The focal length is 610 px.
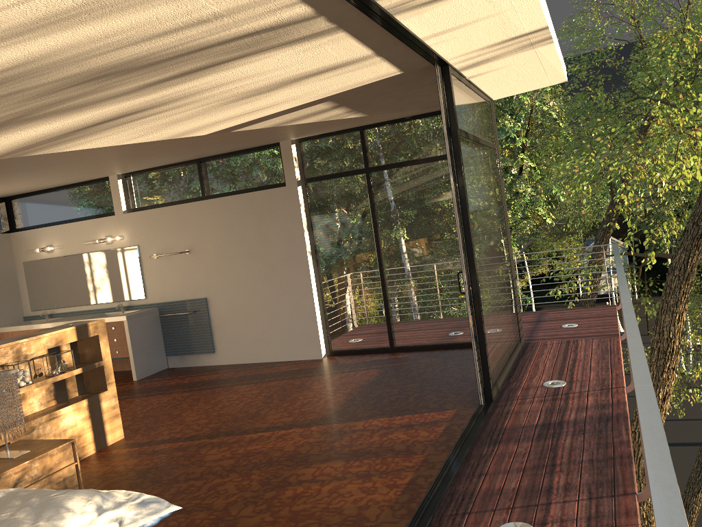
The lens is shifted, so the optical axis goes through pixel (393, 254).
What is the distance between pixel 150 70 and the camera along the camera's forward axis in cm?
300

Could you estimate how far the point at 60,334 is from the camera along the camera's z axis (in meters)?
4.43

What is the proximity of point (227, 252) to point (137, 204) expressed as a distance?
57.7 inches

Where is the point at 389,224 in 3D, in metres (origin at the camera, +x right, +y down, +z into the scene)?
(-0.05, -0.33, 6.53)

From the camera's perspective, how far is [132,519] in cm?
227

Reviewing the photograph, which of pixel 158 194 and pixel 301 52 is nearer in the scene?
pixel 301 52

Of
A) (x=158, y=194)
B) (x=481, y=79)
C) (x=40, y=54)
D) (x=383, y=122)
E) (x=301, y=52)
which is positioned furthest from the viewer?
(x=158, y=194)

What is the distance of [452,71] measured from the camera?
4.44m

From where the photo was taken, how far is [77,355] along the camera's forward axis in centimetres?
482

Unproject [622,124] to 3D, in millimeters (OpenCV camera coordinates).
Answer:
(3770, -2131, 9951)

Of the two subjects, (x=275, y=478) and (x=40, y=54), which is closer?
(x=40, y=54)

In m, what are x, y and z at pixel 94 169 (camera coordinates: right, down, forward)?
(-2.96, -0.84, 6.01)

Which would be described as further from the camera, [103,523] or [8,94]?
[8,94]

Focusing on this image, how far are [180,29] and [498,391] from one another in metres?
3.36

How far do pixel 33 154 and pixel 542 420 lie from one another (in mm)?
3618

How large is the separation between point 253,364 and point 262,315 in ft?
1.94

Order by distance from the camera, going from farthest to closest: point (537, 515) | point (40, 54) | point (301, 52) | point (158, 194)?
point (158, 194) → point (301, 52) → point (537, 515) → point (40, 54)

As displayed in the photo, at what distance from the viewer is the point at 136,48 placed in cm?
272

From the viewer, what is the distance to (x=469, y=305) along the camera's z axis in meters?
4.39

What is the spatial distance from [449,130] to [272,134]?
1.91 meters

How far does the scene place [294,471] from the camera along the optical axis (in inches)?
146

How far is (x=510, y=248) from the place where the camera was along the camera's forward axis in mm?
6052

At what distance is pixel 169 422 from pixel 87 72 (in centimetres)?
328
